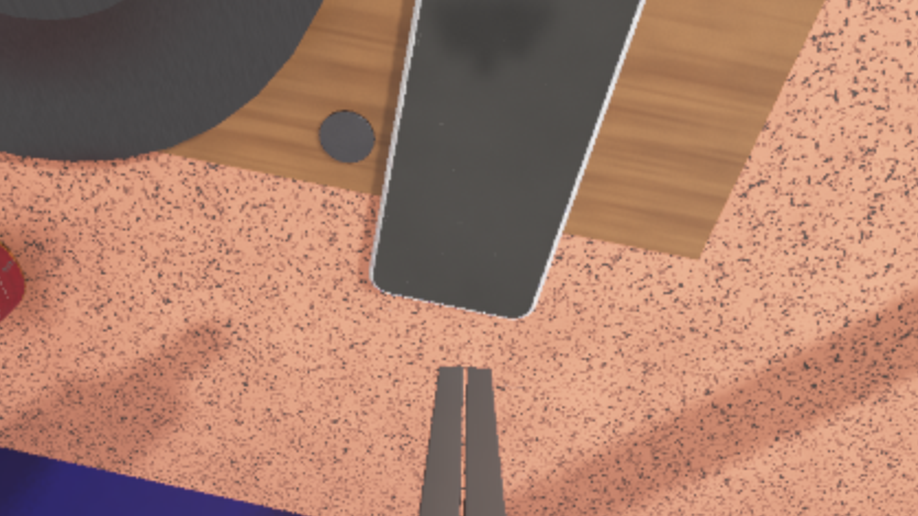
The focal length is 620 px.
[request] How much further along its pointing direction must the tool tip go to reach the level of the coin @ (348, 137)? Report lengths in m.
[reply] Approximately 0.125 meters
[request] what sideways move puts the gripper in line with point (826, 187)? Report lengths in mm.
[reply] 137 millimeters to the right
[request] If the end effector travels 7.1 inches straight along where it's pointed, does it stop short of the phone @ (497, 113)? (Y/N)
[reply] N
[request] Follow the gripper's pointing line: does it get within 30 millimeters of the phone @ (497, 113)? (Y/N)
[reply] Y
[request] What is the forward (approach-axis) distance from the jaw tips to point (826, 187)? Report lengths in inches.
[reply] Approximately 4.8 inches
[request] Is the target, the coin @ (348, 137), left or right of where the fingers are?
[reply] Left
